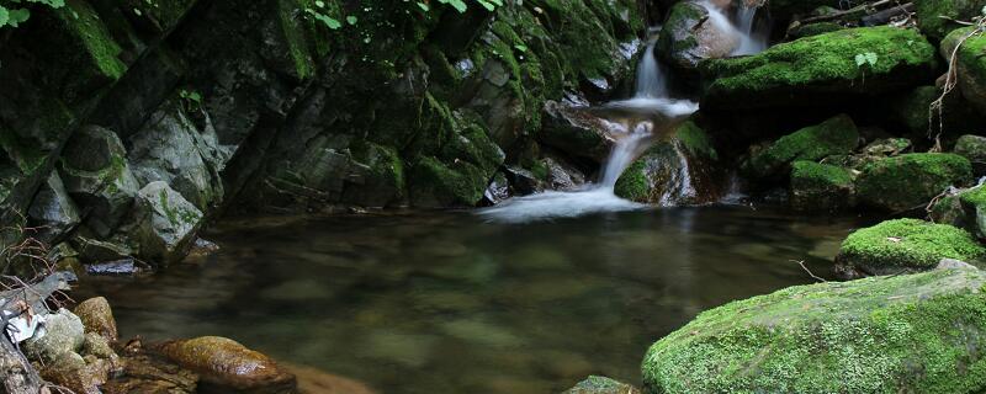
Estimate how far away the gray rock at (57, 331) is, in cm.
415.6
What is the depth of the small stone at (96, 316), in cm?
493.0
